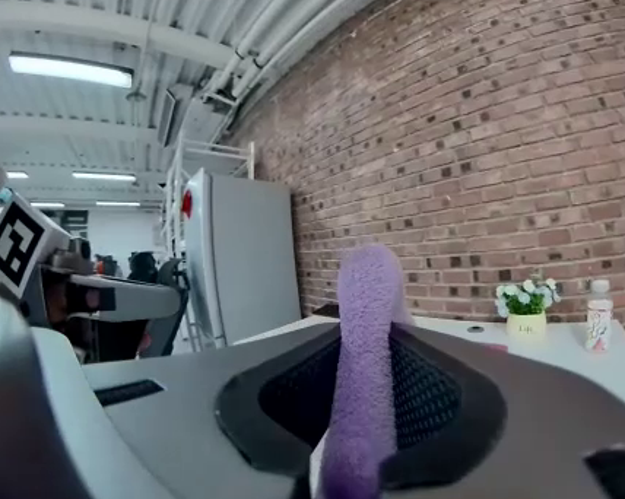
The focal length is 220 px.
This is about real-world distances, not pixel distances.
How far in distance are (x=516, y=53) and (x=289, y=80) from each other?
62.30 inches

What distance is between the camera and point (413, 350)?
7.4cm

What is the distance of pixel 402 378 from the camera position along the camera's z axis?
0.265ft

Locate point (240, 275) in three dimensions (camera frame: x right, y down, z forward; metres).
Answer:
(-0.383, 0.138, 1.201)

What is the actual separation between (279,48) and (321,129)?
75.9 centimetres

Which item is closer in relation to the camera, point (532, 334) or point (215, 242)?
point (532, 334)

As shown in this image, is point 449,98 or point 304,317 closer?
point 449,98

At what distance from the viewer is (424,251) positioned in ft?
2.70

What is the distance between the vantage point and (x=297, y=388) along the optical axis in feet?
0.25

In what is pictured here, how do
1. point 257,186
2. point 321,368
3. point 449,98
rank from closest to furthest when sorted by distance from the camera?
point 321,368 → point 449,98 → point 257,186

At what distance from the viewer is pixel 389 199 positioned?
92.2cm

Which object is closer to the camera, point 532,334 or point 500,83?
point 532,334

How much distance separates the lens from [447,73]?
0.61 metres

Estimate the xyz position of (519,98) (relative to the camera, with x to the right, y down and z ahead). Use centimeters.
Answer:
(69.0, -51.2, 42.9)

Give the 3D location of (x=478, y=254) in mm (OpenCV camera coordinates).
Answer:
(586, 38, 652)

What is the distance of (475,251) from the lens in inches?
25.96

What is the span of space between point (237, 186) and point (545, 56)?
4.986 feet

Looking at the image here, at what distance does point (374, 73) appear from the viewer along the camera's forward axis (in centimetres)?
88.4

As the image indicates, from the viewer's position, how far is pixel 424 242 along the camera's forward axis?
818 millimetres

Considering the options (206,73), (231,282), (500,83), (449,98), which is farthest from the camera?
(206,73)

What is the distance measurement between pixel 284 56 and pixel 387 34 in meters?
0.82

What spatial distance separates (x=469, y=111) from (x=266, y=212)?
3.783 ft

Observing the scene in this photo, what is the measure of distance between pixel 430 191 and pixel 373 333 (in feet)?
2.78
